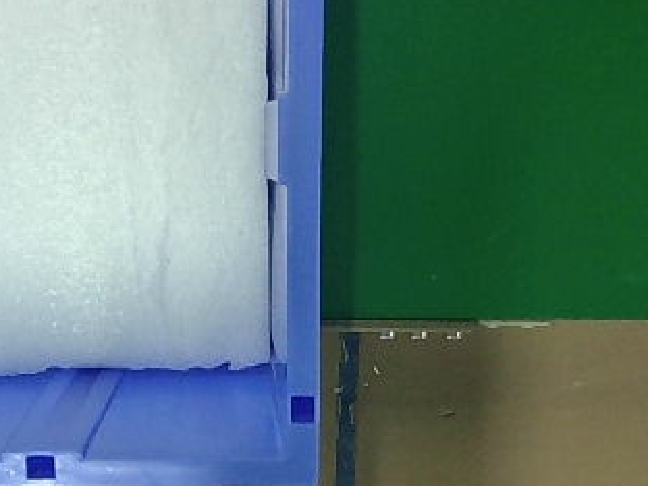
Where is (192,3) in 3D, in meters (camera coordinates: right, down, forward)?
(-0.056, -0.101, 0.410)

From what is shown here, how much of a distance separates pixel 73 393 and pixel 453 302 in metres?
0.16

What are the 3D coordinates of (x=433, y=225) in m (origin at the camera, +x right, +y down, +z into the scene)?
(0.044, -0.007, 0.399)

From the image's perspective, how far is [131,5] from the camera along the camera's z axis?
40.8 centimetres

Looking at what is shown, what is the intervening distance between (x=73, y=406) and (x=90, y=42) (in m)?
0.15

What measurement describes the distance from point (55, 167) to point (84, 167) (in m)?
0.01

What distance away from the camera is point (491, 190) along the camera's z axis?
1.310ft

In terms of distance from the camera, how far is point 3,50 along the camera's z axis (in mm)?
405

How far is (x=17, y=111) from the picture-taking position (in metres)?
0.41

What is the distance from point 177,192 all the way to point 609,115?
0.587ft

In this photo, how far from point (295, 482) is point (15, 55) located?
21.6cm

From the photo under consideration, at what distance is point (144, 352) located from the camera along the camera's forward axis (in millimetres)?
425

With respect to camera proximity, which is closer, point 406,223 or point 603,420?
point 406,223

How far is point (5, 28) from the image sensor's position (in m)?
0.40

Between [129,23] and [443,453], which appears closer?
[129,23]

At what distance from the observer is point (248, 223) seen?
422mm

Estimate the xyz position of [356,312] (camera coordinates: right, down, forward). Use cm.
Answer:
(1.3, 2.9, 39.9)

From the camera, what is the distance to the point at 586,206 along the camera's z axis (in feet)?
1.32

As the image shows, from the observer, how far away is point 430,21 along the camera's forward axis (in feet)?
1.28

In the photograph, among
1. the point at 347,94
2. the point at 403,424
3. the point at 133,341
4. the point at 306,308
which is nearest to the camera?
the point at 306,308

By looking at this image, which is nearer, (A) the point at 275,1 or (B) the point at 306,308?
(B) the point at 306,308

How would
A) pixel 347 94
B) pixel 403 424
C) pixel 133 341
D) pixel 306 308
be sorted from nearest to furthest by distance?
pixel 306 308
pixel 347 94
pixel 133 341
pixel 403 424

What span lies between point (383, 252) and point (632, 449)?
192mm
